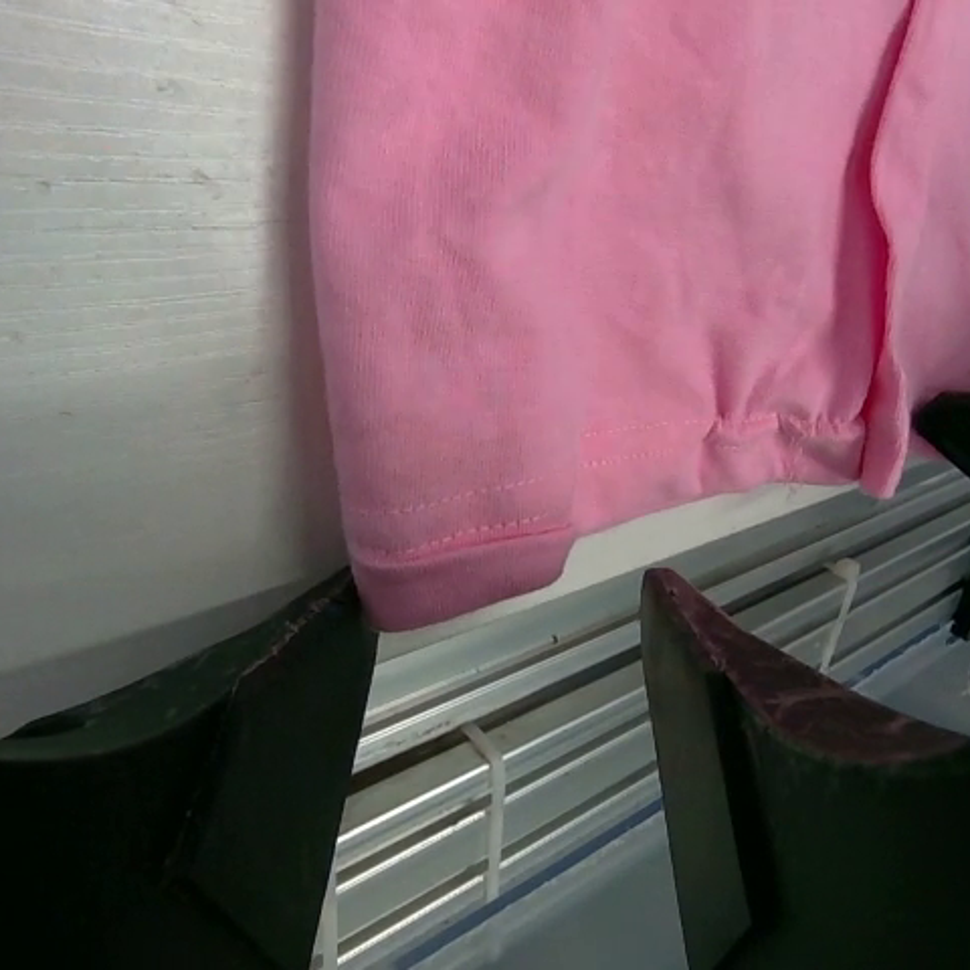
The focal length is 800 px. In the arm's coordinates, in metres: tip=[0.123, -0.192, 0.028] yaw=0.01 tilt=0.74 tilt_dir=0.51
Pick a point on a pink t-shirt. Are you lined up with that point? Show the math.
Pink t-shirt: pixel (657, 253)
Where the gripper would land if lowered vertically: (503, 581)
Gap right in the picture ≈ 0.046 m
Gap up in the picture ≈ 0.052 m
Picture right, in the arm's axes = (cos(yaw), sin(yaw)) = (cos(0.01), sin(0.01)) = (1.000, 0.010)
Picture up, in the arm's axes = (-sin(yaw), cos(yaw)) = (-0.010, 1.000)
Move = gap right × picture right + gap up × picture up = 0.046 × (1.000, 0.010) + 0.052 × (-0.010, 1.000) = (0.045, 0.052) m
New position = tip + move = (0.123, -0.192) + (0.045, 0.052) = (0.168, -0.140) m
Distance to move = √(0.045² + 0.052²) = 0.069 m
Lined up (within 0.02 m)? 0.069 ≥ 0.02, so no
